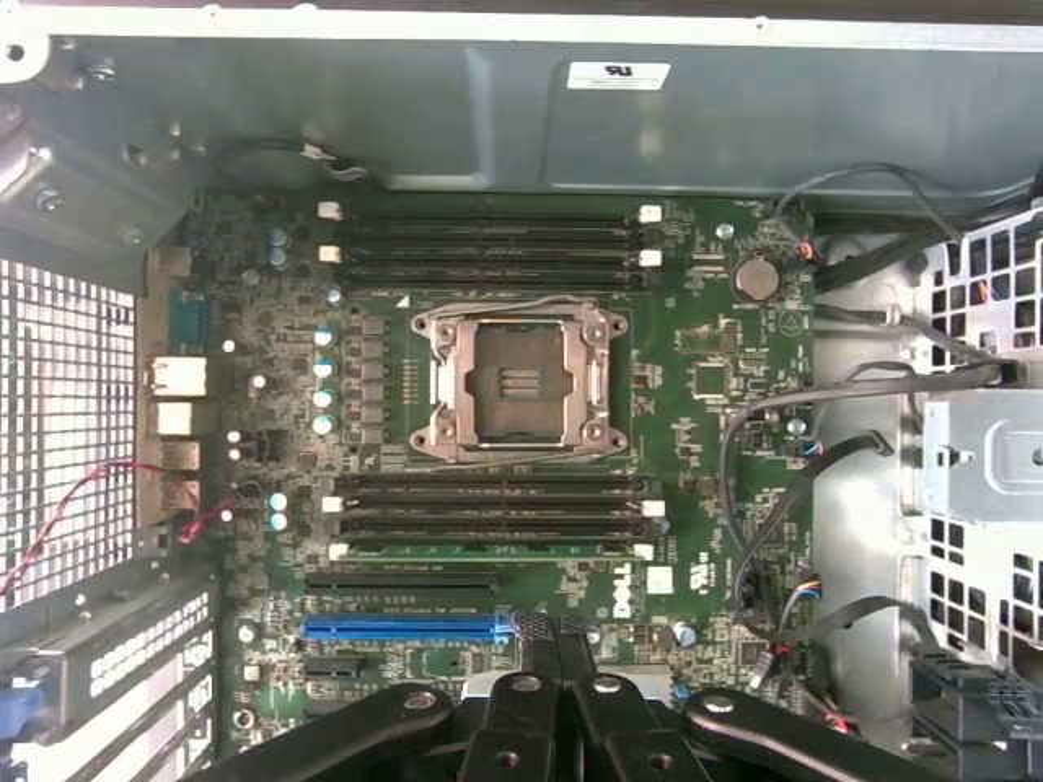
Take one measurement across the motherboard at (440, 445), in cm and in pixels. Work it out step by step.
Actual span: about 25.6 cm
Endpoints: (209, 474), (732, 409)
Apparent span = sqrt((732 - 209)^2 + (474 - 409)^2) = 527 px
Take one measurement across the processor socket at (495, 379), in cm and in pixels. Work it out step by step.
Actual span: about 8.4 cm
Endpoints: (432, 379), (608, 379)
Apparent span = 608 - 432 = 176 px
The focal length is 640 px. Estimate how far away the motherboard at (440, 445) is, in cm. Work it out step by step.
Depth = focal length * actual span / apparent span = 640 * 25.6 / 527 = 31.1 cm
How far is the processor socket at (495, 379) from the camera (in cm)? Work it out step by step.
Depth = focal length * actual span / apparent span = 640 * 8.4 / 176 = 30.5 cm
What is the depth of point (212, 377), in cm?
29.1
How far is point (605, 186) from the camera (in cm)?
30.7
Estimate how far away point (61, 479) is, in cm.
22.7
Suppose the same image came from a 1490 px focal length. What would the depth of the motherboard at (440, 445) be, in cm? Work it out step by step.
Depth = focal length * actual span / apparent span = 1490 * 25.6 / 527 = 72.4 cm
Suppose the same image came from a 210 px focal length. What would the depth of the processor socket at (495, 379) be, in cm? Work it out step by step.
Depth = focal length * actual span / apparent span = 210 * 8.4 / 176 = 10.0 cm
